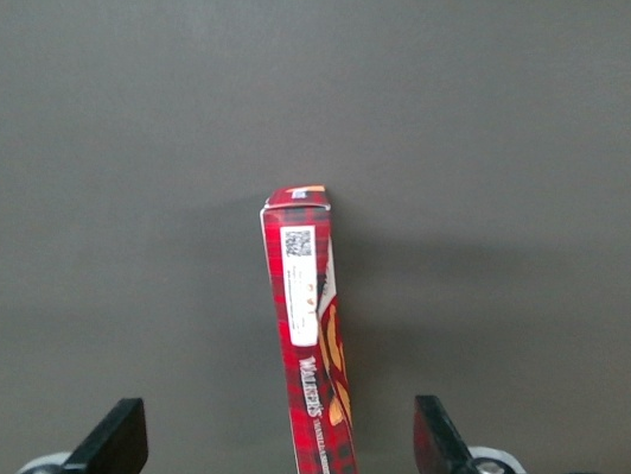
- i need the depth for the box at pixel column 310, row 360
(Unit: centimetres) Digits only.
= 28.6
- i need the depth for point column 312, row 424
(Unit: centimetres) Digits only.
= 29.9
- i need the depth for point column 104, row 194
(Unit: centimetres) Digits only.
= 36.8
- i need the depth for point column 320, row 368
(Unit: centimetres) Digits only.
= 29.1
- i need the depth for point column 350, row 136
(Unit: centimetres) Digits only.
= 35.8
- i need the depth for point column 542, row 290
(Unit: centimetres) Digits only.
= 38.5
